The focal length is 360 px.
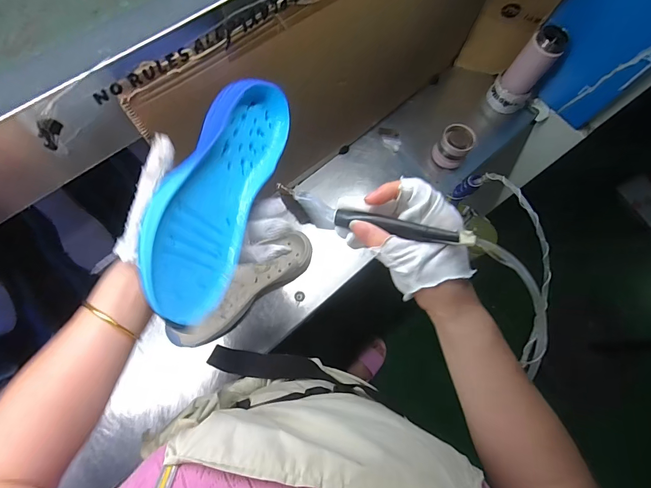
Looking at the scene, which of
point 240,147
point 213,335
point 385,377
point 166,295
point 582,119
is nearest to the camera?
point 166,295

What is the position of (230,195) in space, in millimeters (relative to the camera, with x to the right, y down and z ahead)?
(-99, -50, 377)

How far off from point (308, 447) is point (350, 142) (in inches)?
24.95

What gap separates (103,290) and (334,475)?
0.259m

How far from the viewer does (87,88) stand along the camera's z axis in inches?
11.75

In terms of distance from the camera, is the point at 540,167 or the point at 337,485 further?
the point at 540,167

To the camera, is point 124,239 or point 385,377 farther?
point 385,377

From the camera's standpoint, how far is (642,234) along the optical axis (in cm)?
141.8

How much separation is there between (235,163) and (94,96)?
131 millimetres

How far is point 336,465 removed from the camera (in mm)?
234

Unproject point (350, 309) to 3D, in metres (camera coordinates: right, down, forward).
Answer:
(0.095, 0.253, 1.405)

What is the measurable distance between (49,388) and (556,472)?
1.359ft

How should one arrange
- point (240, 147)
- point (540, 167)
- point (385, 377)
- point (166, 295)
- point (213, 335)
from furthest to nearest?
point (385, 377), point (540, 167), point (213, 335), point (240, 147), point (166, 295)

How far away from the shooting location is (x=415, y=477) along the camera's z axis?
0.757 ft

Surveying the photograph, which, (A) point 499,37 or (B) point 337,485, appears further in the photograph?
(A) point 499,37

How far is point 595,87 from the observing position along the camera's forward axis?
74.2 cm

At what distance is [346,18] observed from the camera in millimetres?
476

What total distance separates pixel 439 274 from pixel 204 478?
21.4 centimetres

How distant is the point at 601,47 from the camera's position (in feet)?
2.310

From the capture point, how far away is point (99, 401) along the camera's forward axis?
329 mm

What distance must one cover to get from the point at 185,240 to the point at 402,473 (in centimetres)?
26.0

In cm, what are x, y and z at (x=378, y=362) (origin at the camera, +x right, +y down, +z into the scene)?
(19.4, 43.9, 134.6)

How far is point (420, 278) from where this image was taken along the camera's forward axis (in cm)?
28.6
